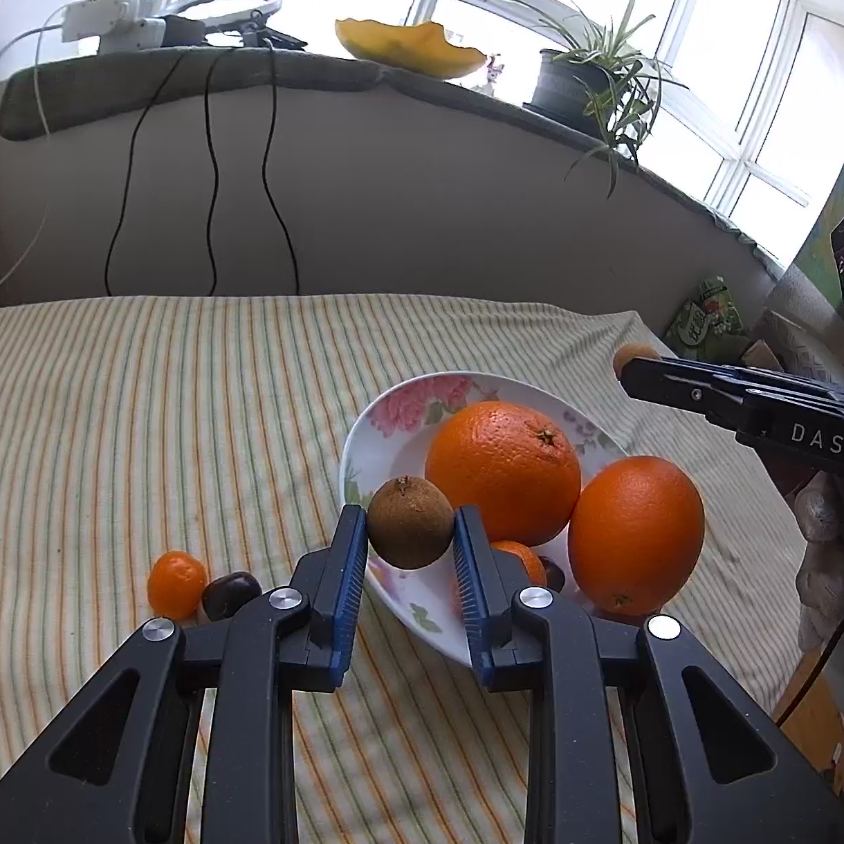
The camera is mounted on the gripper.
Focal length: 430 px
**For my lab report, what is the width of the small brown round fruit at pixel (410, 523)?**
0.025 meters

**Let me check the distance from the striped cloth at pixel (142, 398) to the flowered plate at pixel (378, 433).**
0.141 meters

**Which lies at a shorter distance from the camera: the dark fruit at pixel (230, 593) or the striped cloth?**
The dark fruit

